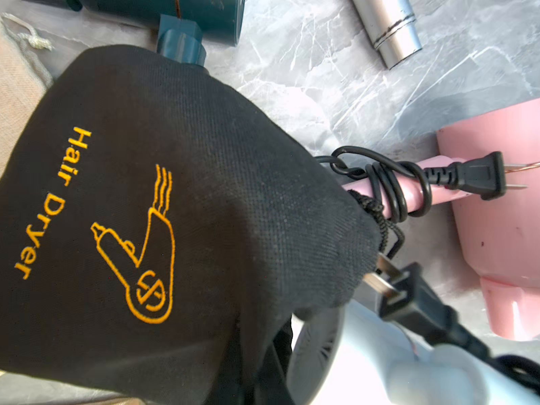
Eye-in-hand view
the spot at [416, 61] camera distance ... 0.22 m
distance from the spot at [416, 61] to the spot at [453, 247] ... 0.16 m
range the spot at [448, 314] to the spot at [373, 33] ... 0.20 m
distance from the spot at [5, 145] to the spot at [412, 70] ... 0.35 m
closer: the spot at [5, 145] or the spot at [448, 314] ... The spot at [448, 314]
